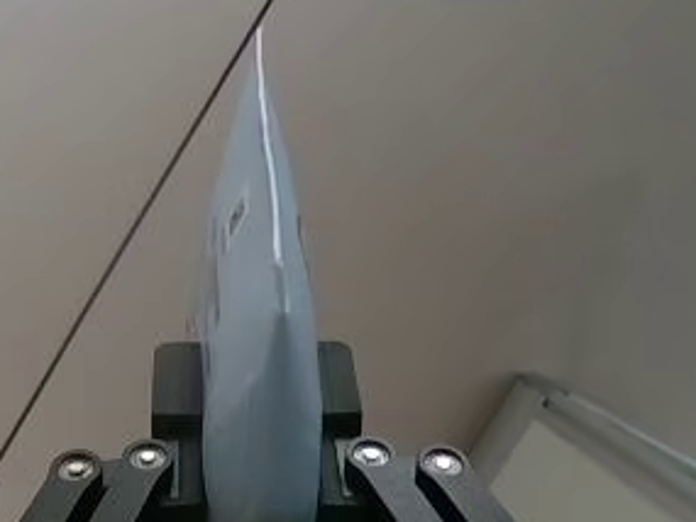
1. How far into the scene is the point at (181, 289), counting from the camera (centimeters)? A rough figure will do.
around 59 centimeters
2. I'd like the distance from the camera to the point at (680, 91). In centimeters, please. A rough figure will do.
around 77 centimeters
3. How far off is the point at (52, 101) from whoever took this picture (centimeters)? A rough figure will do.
around 49 centimeters
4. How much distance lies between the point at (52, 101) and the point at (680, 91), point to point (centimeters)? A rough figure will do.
around 50 centimeters
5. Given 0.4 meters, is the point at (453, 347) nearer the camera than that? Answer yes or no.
no
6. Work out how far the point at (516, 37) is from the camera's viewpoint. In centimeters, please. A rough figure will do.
around 66 centimeters
